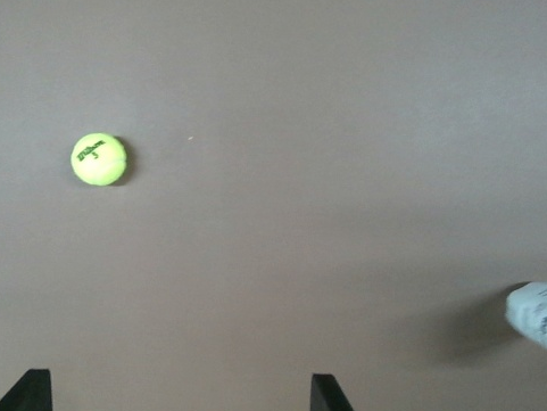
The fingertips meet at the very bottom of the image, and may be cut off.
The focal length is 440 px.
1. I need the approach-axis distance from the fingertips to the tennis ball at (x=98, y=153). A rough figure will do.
16 in
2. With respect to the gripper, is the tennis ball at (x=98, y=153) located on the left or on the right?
left
